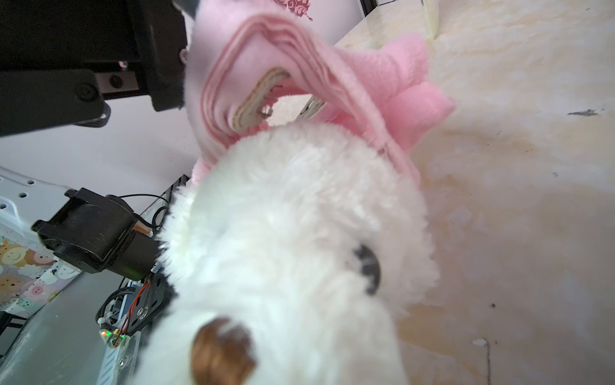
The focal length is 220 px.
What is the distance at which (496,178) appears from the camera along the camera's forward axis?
0.553ft

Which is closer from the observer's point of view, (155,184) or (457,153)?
(457,153)

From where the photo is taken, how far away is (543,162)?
0.158 m

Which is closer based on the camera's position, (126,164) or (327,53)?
(327,53)

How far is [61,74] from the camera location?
0.281 ft

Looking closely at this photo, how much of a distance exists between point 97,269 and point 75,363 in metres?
0.172

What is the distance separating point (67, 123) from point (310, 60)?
0.341ft

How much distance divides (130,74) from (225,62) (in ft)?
0.285

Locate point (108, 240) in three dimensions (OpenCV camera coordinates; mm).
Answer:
(-252, 73, 286)

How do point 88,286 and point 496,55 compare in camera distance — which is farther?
point 88,286

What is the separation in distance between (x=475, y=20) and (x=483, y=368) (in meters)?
0.399

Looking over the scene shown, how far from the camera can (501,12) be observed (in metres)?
0.290

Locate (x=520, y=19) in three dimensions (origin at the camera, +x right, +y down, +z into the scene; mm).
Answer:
(270, -184, 262)

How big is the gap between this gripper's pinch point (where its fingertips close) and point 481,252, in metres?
0.136

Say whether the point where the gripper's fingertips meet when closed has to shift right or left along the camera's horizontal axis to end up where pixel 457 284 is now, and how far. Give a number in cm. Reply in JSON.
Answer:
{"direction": "right", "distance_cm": 10.7}

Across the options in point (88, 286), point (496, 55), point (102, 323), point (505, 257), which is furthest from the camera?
point (88, 286)

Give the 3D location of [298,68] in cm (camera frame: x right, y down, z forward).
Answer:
(0.0, -3.4, 7.0)

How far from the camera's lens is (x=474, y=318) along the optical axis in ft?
0.423

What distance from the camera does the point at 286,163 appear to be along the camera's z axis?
6.6cm

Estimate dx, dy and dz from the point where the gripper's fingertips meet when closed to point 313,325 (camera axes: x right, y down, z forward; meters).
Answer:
(0.004, -0.026, -0.054)

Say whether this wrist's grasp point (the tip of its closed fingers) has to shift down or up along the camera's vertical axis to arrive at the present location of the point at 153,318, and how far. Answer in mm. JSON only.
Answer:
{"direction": "down", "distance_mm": 123}

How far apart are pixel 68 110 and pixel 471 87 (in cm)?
33.2

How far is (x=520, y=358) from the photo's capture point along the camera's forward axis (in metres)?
0.111

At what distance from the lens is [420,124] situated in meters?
0.094

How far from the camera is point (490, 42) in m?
0.265

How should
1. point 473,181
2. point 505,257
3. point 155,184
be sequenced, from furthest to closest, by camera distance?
point 155,184, point 473,181, point 505,257

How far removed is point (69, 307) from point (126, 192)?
0.884 ft
